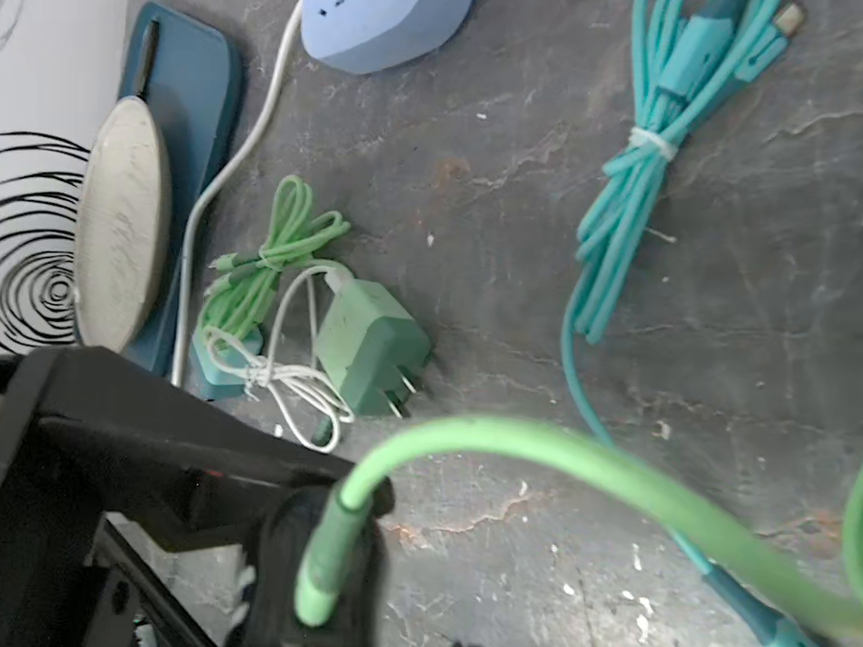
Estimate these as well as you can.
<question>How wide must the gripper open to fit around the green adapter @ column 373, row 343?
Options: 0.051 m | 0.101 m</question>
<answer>0.051 m</answer>
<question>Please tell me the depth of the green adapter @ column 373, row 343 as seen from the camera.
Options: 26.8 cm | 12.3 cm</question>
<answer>26.8 cm</answer>
